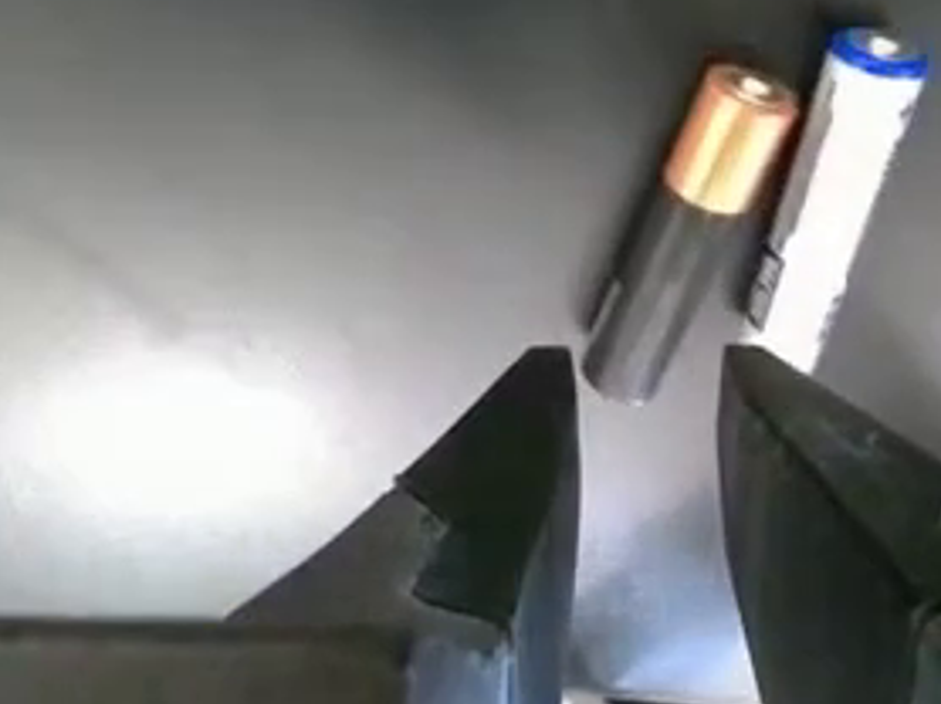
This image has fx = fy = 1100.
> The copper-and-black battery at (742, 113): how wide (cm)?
1.0
